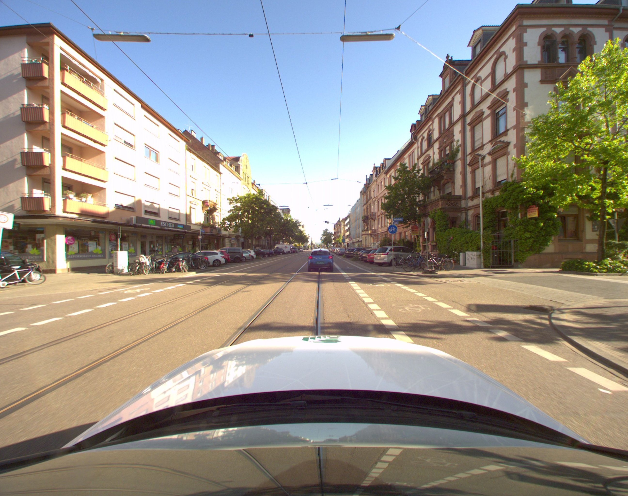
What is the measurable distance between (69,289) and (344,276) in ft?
40.1

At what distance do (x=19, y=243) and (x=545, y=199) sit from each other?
3208cm

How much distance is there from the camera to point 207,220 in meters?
36.6

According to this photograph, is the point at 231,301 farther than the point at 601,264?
No

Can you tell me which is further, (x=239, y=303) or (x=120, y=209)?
(x=120, y=209)

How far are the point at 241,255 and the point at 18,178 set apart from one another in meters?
16.9

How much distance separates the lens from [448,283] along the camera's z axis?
9583mm

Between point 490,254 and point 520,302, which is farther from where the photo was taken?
point 490,254

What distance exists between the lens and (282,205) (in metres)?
40.6

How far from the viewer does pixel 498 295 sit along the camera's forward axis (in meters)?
7.40

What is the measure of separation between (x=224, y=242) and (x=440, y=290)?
1615 inches

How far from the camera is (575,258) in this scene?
14659 mm

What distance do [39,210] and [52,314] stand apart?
48.5ft

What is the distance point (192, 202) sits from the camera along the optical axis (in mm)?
31346

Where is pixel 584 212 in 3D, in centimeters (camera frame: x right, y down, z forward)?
(1662, -210, 1470)

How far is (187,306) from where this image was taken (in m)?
6.32

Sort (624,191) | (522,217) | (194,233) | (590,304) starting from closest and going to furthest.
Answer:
(590,304), (624,191), (522,217), (194,233)

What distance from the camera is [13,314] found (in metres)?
5.98

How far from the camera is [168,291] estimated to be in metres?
8.65

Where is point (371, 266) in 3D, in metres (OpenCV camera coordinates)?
(4.35, 1.63, 19.27)

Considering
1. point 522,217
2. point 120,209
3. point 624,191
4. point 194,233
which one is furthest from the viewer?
point 194,233

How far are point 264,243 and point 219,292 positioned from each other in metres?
66.2

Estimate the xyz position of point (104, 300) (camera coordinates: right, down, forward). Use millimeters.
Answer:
(-6702, 1655, 7368)
